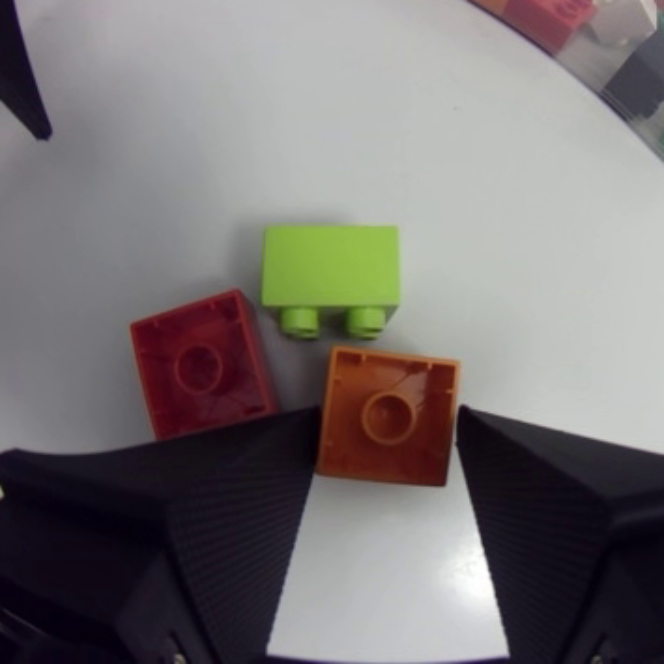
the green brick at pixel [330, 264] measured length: 3.1 centimetres
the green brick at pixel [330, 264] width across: 2.0 centimetres
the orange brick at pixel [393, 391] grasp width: 3.7 centimetres
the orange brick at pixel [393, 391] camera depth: 11.7 centimetres
